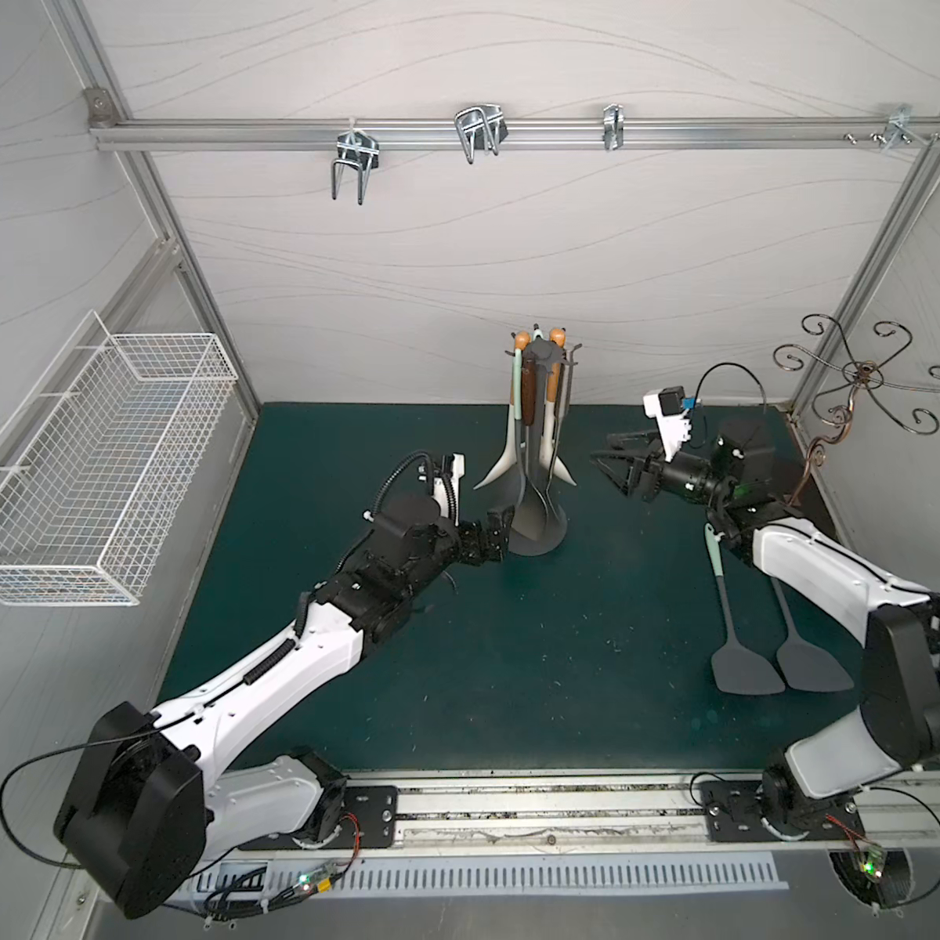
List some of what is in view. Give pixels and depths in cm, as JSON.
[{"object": "grey spatula mint handle", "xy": [737, 670], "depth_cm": 85.2}, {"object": "steel turner wood handle", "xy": [535, 354], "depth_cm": 73.7}, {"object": "copper mug tree stand", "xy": [844, 392], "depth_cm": 86.2}]
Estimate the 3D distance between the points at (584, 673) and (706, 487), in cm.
35.3
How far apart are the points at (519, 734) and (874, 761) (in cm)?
45.2
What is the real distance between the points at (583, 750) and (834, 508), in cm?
70.0
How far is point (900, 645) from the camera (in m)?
0.454
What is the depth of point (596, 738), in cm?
82.1
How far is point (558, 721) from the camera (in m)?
0.834
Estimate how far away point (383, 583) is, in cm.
62.4
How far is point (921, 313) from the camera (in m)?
0.918
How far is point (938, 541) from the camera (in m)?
0.763
